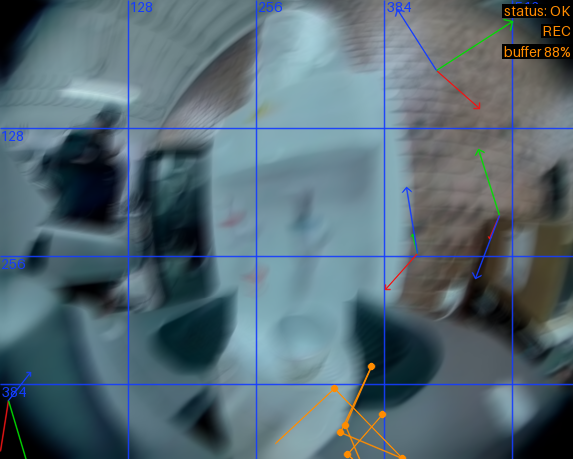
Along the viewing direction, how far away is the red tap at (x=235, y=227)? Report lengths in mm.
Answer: 184
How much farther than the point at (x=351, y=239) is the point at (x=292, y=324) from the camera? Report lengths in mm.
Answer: 22
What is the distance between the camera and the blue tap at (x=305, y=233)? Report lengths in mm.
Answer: 130
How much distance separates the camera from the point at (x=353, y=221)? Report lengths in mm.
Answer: 142
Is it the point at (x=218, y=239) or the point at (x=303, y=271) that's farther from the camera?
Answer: point at (x=218, y=239)
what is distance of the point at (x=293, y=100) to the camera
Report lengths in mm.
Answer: 134
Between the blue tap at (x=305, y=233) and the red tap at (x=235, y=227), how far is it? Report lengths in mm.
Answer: 100
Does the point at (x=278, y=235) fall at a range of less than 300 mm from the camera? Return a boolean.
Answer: true
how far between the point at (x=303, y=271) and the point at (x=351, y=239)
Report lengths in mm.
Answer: 77
